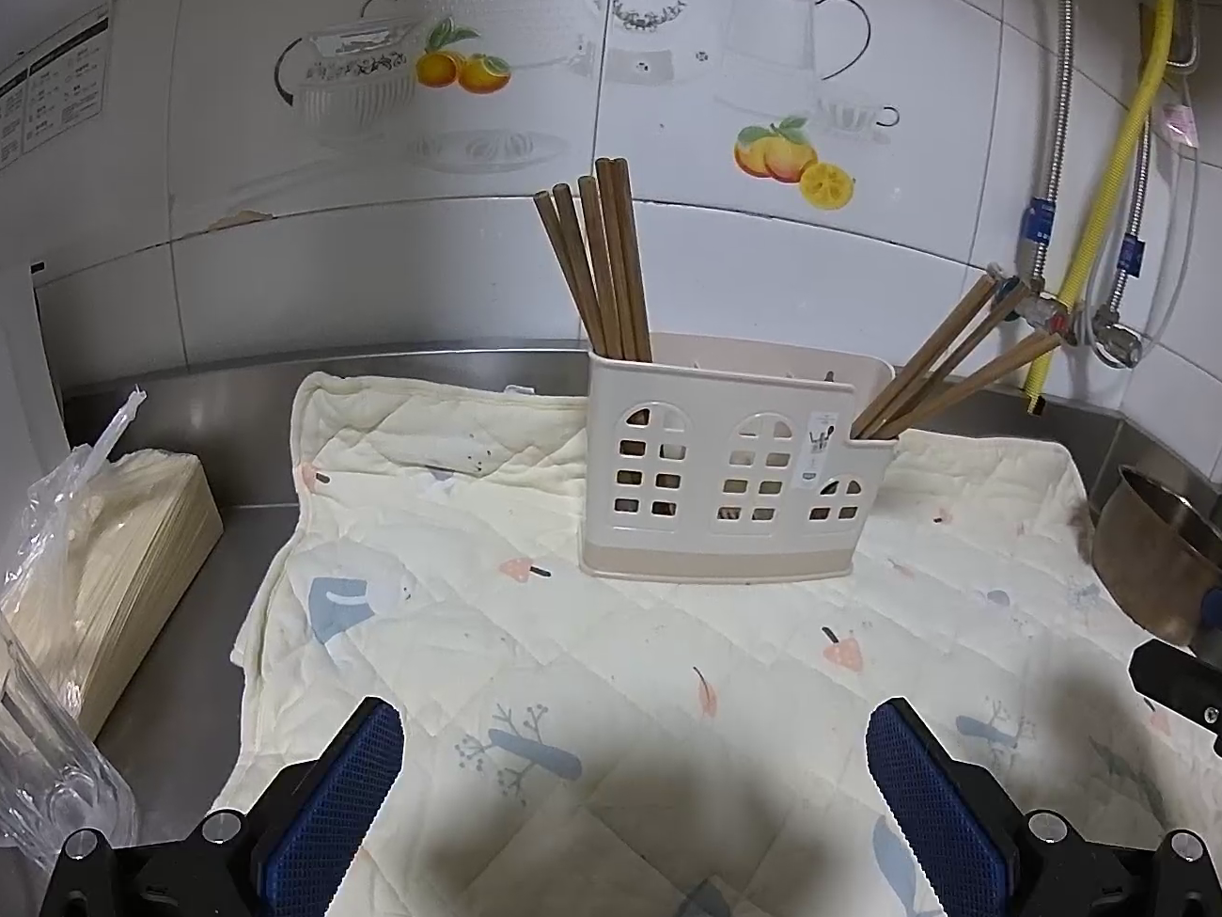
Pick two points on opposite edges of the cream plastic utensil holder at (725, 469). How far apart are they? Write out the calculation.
Physical size ≈ 15.5 cm
Edges: (735, 581), (746, 341)
Size in pixels = sqrt((746 - 735)^2 + (581 - 341)^2) = 240 px
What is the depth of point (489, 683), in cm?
28.8
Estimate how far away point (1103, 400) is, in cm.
51.1
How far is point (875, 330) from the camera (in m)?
0.438
